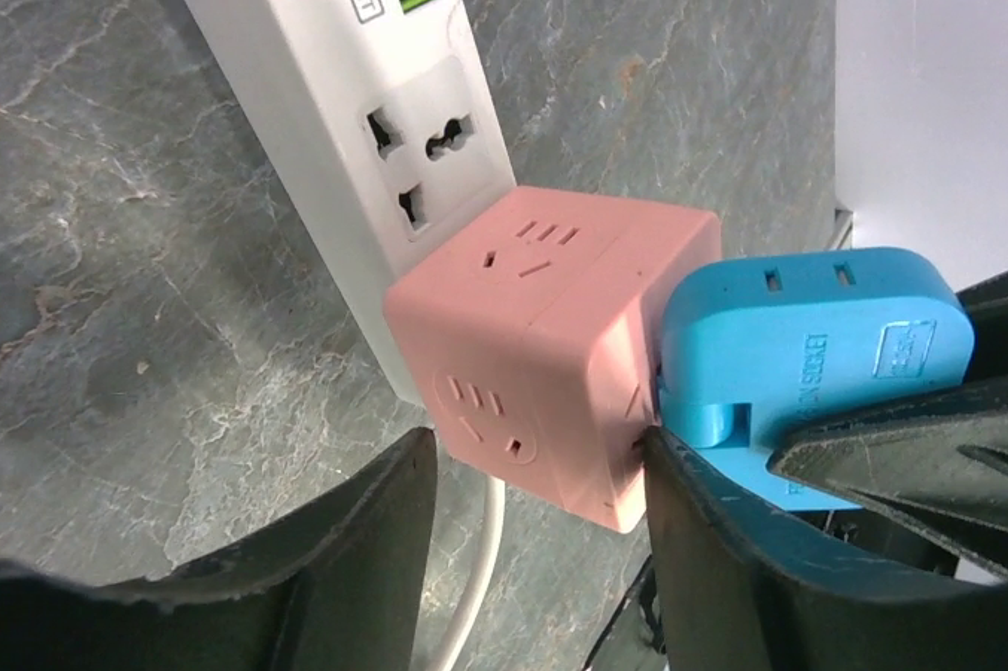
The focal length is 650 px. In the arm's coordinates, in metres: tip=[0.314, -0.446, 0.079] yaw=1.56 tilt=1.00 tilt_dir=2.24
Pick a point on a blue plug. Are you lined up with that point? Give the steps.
Blue plug: at (797, 348)
Going straight down, the gripper lands at: (536, 438)
Gap right in the image ≈ 0.016 m
Gap up in the image ≈ 0.028 m
Image right, in the arm's axes = (cos(yaw), sin(yaw)) = (cos(1.56), sin(1.56)) = (0.011, 1.000)
Image up, in the arm's axes = (-sin(yaw), cos(yaw)) = (-1.000, 0.011)
Move = gap right · image right + gap up · image up = 0.016 · (0.011, 1.000) + 0.028 · (-1.000, 0.011) = (-0.028, 0.016) m
New position = tip + move = (0.314, -0.446) + (-0.028, 0.016) = (0.286, -0.430) m
Distance to move = √((-0.028)² + 0.016²) = 0.032 m
Lined up (within 0.02 m)? 0.032 ≥ 0.02, so no
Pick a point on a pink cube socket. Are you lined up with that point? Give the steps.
Pink cube socket: at (560, 348)
Going straight down, the gripper lands at: (536, 438)
Gap right in the image ≈ -0.011 m, ignoring height (the point only appears right of the landing spot because of the viewpoint)
Gap up in the image ≈ 0.028 m
Image right, in the arm's axes = (cos(yaw), sin(yaw)) = (cos(1.56), sin(1.56)) = (0.011, 1.000)
Image up, in the arm's axes = (-sin(yaw), cos(yaw)) = (-1.000, 0.011)
Move = gap right · image right + gap up · image up = -0.011 · (0.011, 1.000) + 0.028 · (-1.000, 0.011) = (-0.028, -0.011) m
New position = tip + move = (0.314, -0.446) + (-0.028, -0.011) = (0.286, -0.457) m
Distance to move = √((-0.028)² + (-0.011)²) = 0.030 m
Lined up (within 0.02 m)? 0.030 ≥ 0.02, so no
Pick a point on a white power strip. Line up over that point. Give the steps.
White power strip: at (396, 119)
Going straight down, the gripper lands at: (536, 438)
Gap right in the image ≈ -0.004 m
Gap up in the image ≈ 0.070 m
Image right, in the arm's axes = (cos(yaw), sin(yaw)) = (cos(1.56), sin(1.56)) = (0.011, 1.000)
Image up, in the arm's axes = (-sin(yaw), cos(yaw)) = (-1.000, 0.011)
Move = gap right · image right + gap up · image up = -0.004 · (0.011, 1.000) + 0.070 · (-1.000, 0.011) = (-0.070, -0.003) m
New position = tip + move = (0.314, -0.446) + (-0.070, -0.003) = (0.244, -0.449) m
Distance to move = √((-0.070)² + (-0.003)²) = 0.070 m
Lined up already (within 0.02 m)? 0.070 ≥ 0.02, so no
